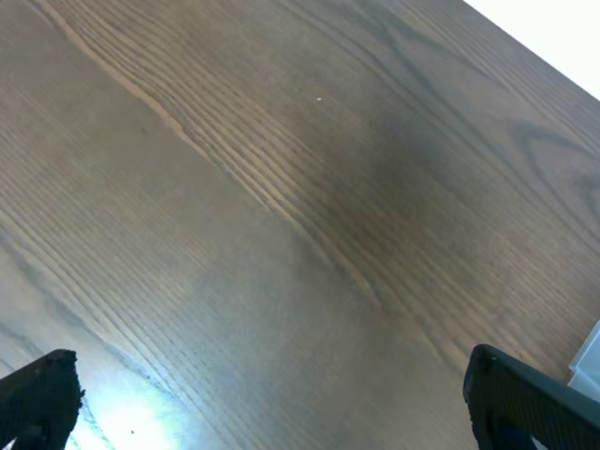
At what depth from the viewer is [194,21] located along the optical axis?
0.436 metres

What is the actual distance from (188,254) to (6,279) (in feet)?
0.539

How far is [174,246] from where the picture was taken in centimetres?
37.4

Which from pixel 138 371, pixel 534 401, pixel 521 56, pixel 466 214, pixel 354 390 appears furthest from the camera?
pixel 521 56

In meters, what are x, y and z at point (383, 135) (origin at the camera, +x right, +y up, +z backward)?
(0.086, 0.094, -0.437)

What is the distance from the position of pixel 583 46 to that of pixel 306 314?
40.2cm

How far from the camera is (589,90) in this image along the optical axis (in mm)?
485

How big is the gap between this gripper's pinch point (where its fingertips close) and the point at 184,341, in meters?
0.286

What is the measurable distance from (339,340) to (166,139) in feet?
0.844

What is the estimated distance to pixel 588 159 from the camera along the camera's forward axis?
18.35 inches

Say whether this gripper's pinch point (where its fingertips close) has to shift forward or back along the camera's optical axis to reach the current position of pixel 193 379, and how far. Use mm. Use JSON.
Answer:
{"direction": "forward", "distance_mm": 255}

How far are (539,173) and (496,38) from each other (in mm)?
167

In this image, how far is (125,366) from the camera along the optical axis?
0.343 meters

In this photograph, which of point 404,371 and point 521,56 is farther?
point 521,56

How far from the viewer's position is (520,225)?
43.5 cm

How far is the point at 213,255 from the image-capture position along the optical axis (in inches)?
14.88

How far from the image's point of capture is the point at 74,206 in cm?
36.7

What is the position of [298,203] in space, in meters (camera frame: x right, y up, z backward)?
(-0.003, 0.022, -0.404)

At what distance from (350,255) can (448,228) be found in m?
0.106

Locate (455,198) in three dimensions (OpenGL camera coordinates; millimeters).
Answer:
(158, 28, -432)

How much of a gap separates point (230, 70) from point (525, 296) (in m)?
0.378

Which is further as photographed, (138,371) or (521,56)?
(521,56)

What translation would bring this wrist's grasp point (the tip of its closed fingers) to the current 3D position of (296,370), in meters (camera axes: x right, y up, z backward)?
(0.006, -0.097, -0.271)

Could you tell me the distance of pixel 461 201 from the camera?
1.417 feet

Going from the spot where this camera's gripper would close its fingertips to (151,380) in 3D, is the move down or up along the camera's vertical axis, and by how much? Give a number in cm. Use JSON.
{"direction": "down", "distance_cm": 10.3}

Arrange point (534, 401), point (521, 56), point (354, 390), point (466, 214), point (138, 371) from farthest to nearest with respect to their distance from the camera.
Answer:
1. point (521, 56)
2. point (466, 214)
3. point (354, 390)
4. point (138, 371)
5. point (534, 401)
